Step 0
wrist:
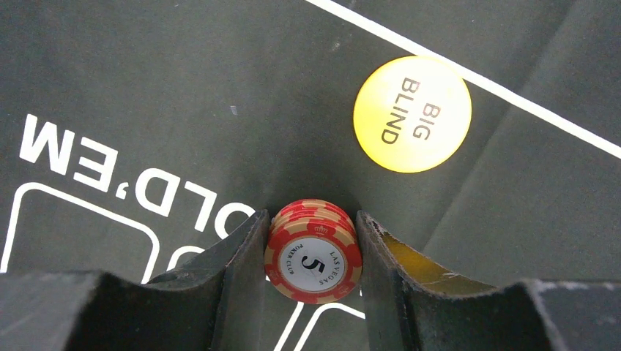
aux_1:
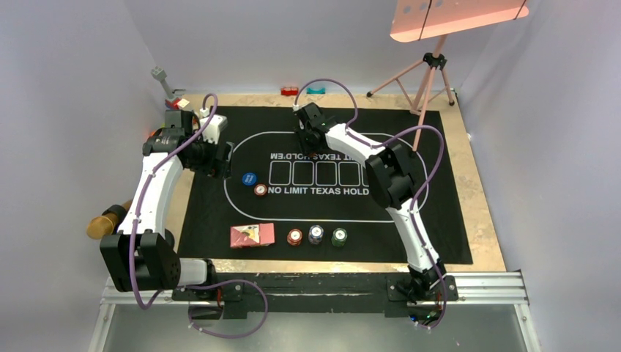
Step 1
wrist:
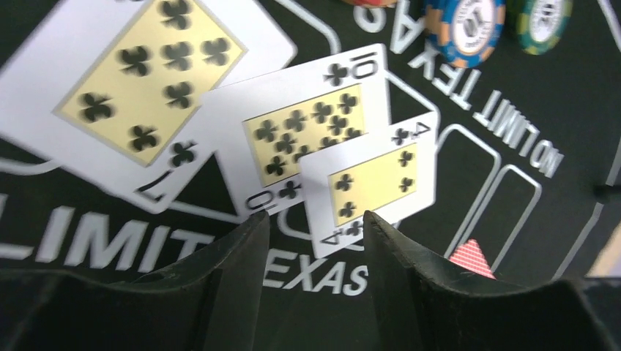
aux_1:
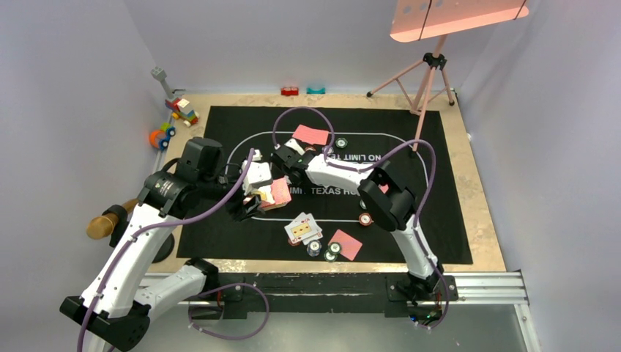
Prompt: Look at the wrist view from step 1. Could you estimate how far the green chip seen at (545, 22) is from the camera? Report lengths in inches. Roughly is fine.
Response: 7 inches.

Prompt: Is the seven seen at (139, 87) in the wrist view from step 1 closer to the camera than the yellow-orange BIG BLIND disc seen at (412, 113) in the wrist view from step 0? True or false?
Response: True.

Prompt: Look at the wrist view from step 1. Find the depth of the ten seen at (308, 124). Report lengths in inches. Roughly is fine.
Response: 6 inches.

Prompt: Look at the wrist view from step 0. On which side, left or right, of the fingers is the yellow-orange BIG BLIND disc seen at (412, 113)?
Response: Right.

